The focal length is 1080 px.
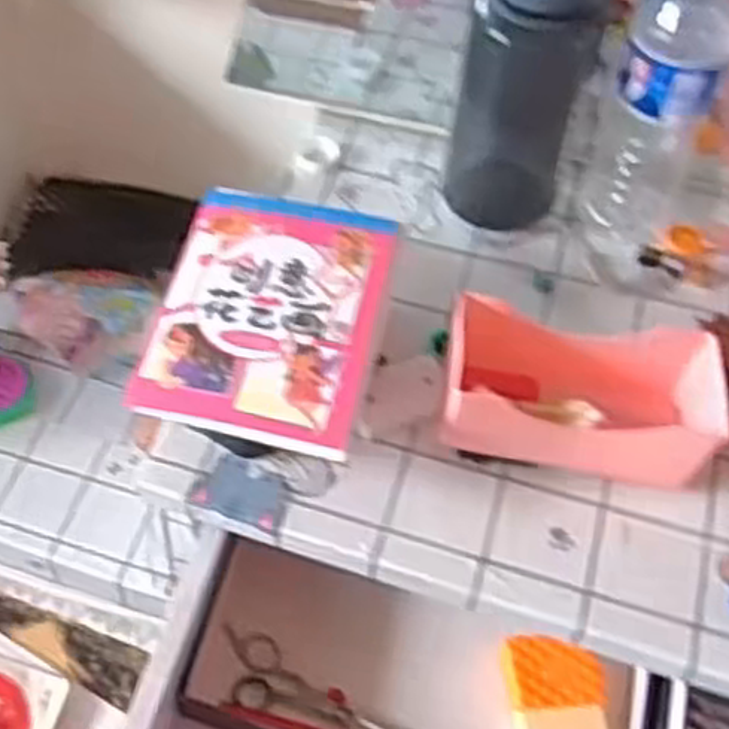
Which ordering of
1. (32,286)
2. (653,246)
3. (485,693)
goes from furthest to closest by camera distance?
1. (32,286)
2. (653,246)
3. (485,693)

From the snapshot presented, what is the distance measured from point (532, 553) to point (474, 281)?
222mm

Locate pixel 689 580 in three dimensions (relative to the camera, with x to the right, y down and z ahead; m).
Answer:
(0.184, 0.125, 0.664)

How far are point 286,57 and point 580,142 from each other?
1.918ft

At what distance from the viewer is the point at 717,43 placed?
0.705 m

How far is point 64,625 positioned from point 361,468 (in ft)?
1.333

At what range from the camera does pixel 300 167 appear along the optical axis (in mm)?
861

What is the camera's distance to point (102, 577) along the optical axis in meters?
0.840

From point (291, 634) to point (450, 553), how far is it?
0.503ft

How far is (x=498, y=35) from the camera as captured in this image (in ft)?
2.384

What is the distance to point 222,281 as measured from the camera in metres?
0.676

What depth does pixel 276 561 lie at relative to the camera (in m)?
0.759

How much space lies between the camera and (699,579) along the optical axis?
2.183 ft

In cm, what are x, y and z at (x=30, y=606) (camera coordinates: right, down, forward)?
(-30.6, 22.2, 95.3)

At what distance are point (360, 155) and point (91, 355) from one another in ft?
0.963

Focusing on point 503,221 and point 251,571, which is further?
point 503,221

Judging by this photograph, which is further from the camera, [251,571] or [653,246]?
[653,246]

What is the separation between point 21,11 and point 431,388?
52.0 cm

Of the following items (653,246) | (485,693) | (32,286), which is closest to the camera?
(485,693)

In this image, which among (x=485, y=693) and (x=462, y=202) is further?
(x=462, y=202)

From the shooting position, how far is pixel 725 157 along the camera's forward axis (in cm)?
92.1

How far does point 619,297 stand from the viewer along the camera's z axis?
800 millimetres

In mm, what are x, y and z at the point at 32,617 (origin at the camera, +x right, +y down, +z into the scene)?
(-302, 231, 946)
